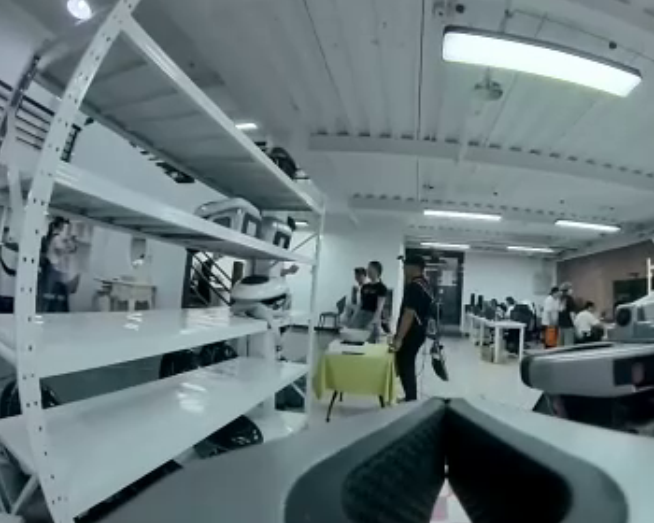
Estimate how far from the lens the spot at pixel 563,271 is. Use a full sentence. From the lens, the spot at pixel 563,271 is about 3.96 meters away.
Which one is deeper in the image, the spot at pixel 611,406 or the spot at pixel 288,58? Use a full sentence. Of the spot at pixel 288,58 and the spot at pixel 611,406, the more distant from the viewpoint is the spot at pixel 288,58.
So how far away from us is the spot at pixel 653,355 in this picture? Use a full sentence. Along the camera's viewing axis, the spot at pixel 653,355 is 0.10 meters out.
If I'm looking through this camera, how far away is the spot at pixel 604,290? Use a full sentence. In this image, the depth of the spot at pixel 604,290 is roughly 3.20 meters.
Please estimate how far the spot at pixel 653,355 lies from the spot at pixel 402,17. Use a full sentence. A straight line from the spot at pixel 653,355 to the spot at pixel 402,17 would be 2.07 meters long.
Is the spot at pixel 451,230 nearer the camera than the spot at pixel 402,17, or is it the reverse? Use a full sentence. From the camera's viewpoint, the closer of the spot at pixel 451,230 and the spot at pixel 402,17 is the spot at pixel 402,17.
Any idea how far the spot at pixel 563,271 is from the spot at pixel 604,290? Use a full sentence. The spot at pixel 604,290 lies at a distance from the spot at pixel 563,271 of about 0.88 meters.
